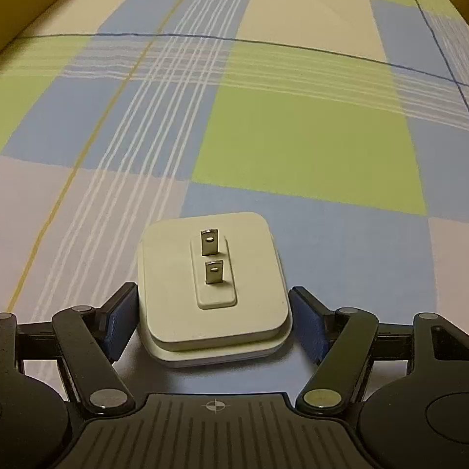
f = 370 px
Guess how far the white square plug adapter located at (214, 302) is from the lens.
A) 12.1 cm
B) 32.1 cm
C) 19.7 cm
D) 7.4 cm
A) 12.1 cm
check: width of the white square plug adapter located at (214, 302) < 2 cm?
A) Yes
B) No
B) No
